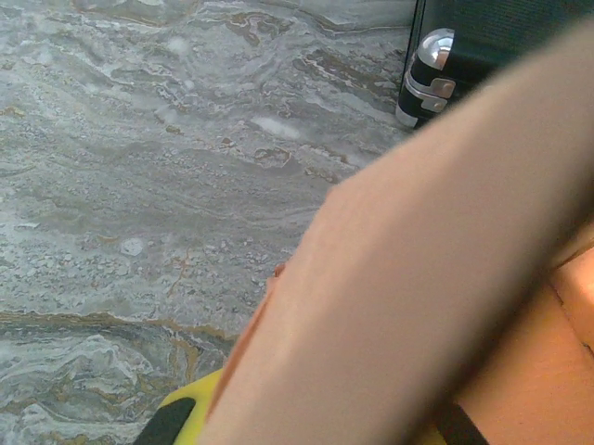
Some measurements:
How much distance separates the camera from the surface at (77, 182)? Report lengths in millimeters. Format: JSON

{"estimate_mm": 198}

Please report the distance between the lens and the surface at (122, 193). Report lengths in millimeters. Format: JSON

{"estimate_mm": 197}

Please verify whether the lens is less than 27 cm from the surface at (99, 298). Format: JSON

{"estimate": true}

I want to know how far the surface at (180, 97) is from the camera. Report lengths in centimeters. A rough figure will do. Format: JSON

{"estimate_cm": 24}

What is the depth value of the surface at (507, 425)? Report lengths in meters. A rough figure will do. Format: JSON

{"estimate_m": 0.15}

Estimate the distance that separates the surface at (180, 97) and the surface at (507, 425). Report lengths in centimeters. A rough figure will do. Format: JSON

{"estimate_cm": 25}

